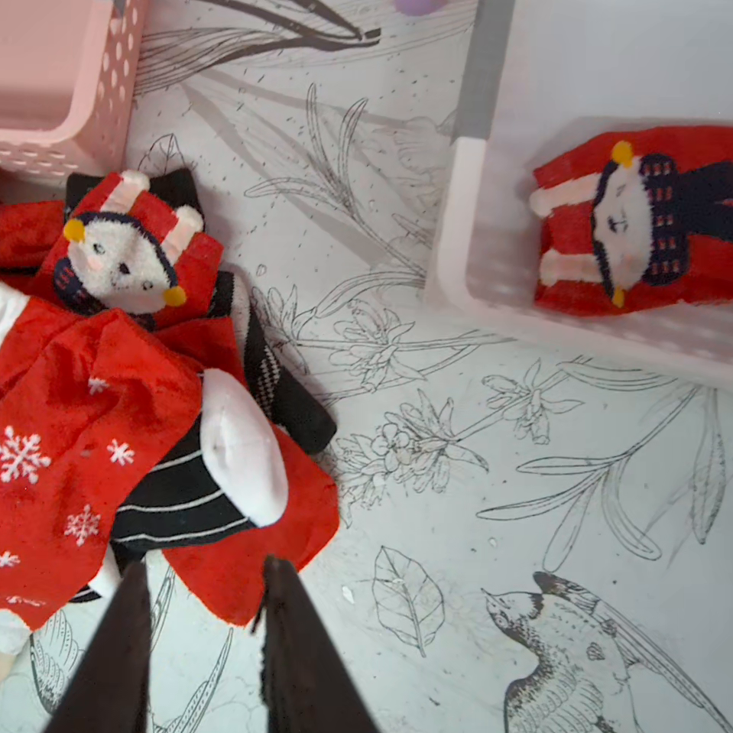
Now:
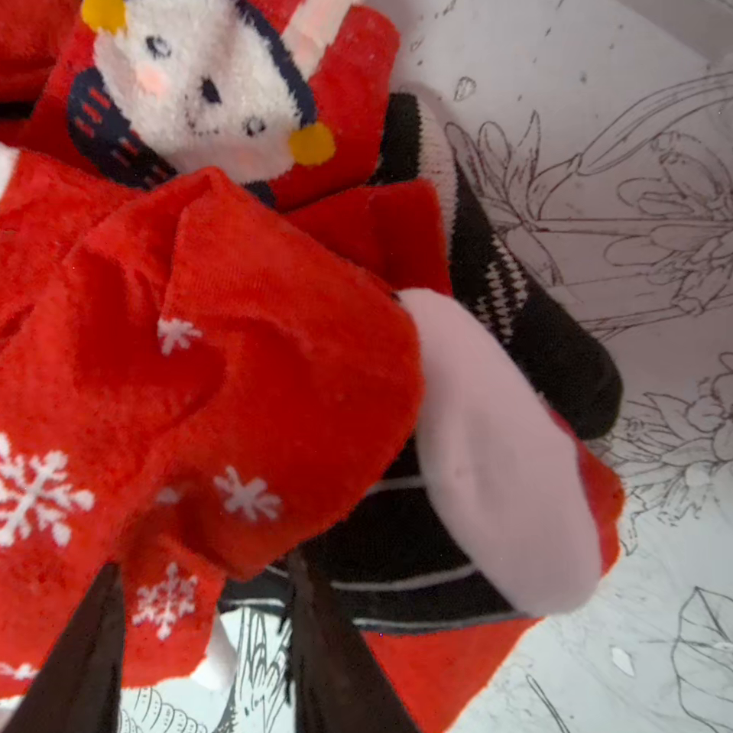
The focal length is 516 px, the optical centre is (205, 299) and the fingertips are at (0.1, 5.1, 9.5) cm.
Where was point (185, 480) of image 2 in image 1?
[94, 447]
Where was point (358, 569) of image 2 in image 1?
[175, 499]
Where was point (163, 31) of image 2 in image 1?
[102, 242]
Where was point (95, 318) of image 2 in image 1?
[59, 374]
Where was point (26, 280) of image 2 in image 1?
[26, 356]
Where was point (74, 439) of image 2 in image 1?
[44, 429]
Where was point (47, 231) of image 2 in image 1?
[38, 333]
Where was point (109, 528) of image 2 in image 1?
[57, 471]
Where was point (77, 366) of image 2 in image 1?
[48, 395]
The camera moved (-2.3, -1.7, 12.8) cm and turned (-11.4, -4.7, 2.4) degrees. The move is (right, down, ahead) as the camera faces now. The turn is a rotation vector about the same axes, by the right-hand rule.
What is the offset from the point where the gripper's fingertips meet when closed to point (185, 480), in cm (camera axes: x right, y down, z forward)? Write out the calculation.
Match in image 1: (94, 447)
Lens distortion: small, but non-square pixels can throw off triangulation
Depth by eye: about 9.8 cm
Right of the camera: about -0.4 cm
Down from the camera: about 3.2 cm
Offset = (right, down, depth) - fingertips = (-0.4, 3.2, 9.8) - (0.1, 5.1, 9.5) = (-0.5, -1.9, 0.3) cm
Between the fingers? maybe
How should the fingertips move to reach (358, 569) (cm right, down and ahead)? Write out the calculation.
Match in image 1: (175, 499)
Lens distortion: small
Without the rotation = (175, 499) rotated by (11.4, 4.7, -2.4) degrees = (224, 388)
Shift in y = 388 - 569 = -181 px
Pixels from centre = 388 - 299 = 89 px
Depth = (focal length * move down - pixels from centre * move ahead) / shift = (516 * (-1.7) - 89 * 12.8) / (-181) = (-877.2 - 1139.2) / (-181) = -2016.4 / (-181) = 11.1 cm
Right of the camera: about 3.3 cm
Down from the camera: about 5.5 cm
Offset = (right, down, depth) - fingertips = (3.3, 5.5, 11.1) - (0.1, 5.1, 9.5) = (3.2, 0.4, 1.6) cm
Between the fingers? maybe
